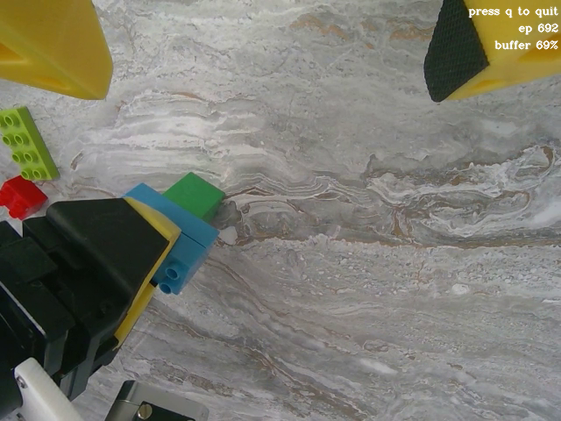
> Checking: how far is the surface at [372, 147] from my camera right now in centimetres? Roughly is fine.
Roughly 21 cm from the viewpoint.
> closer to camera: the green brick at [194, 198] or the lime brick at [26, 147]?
The green brick, it seems.
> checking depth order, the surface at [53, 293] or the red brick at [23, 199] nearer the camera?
The closer one is the surface at [53, 293].
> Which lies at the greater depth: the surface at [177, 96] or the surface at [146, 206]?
The surface at [177, 96] sits farther back.
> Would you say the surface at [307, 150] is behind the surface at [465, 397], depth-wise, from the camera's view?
no
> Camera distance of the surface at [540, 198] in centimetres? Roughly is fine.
About 19 cm from the camera.
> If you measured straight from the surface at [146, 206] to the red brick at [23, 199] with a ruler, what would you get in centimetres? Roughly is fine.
They're about 22 cm apart.
